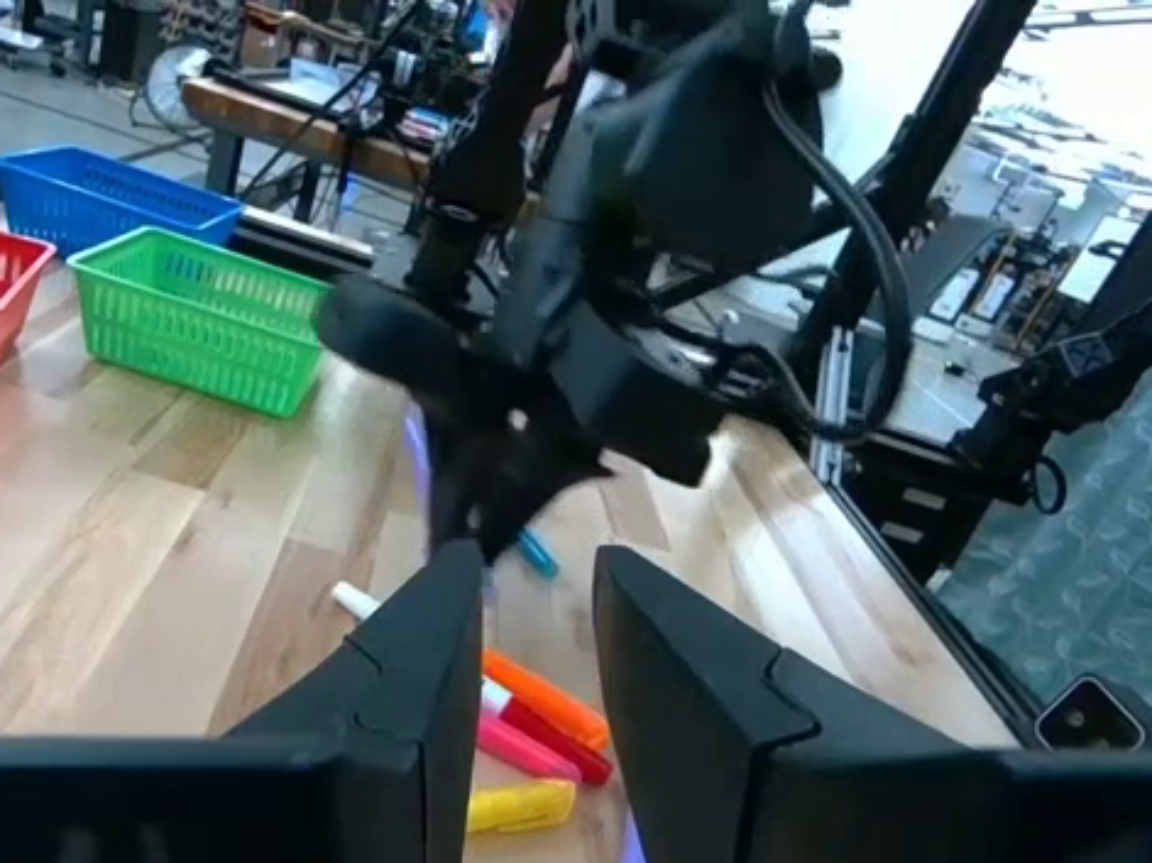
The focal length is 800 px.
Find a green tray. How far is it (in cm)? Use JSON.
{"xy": [194, 309], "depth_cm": 44.8}
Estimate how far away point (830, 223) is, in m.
0.708
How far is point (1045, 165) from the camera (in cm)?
308.4
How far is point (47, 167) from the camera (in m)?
0.617
